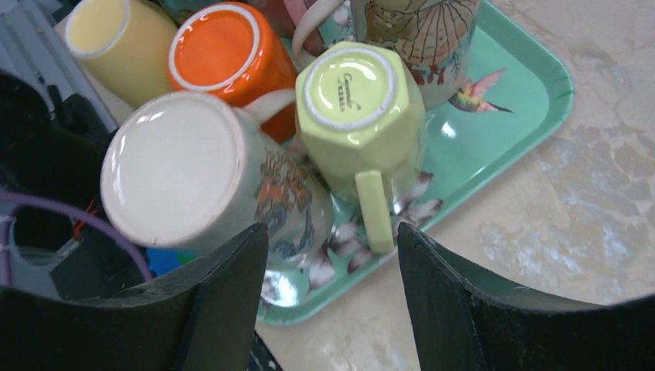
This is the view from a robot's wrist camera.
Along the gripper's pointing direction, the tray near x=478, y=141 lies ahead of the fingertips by 0.126 m.
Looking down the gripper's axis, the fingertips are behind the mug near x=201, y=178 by 0.022 m.
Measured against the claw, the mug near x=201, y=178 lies left.
